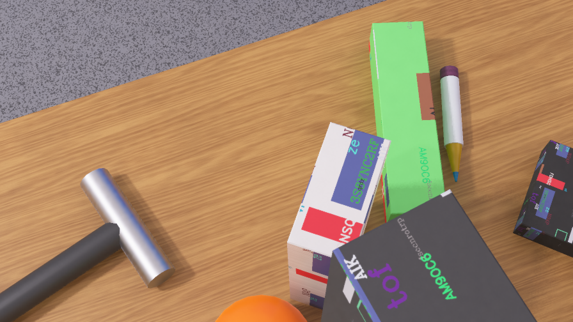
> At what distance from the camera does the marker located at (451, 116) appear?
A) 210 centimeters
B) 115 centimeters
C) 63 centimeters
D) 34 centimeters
C)
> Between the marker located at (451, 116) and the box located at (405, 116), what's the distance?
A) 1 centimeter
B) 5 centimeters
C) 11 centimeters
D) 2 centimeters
B)
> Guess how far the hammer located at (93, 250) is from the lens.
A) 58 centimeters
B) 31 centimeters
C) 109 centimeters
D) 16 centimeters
A)
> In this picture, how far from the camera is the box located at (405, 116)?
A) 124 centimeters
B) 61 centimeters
B)
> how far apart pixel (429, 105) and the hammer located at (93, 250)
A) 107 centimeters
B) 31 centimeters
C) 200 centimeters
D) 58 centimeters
B)
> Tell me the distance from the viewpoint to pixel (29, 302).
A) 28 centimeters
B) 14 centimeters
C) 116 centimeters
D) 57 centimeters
D)
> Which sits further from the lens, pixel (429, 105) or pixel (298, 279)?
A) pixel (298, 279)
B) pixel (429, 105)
B)
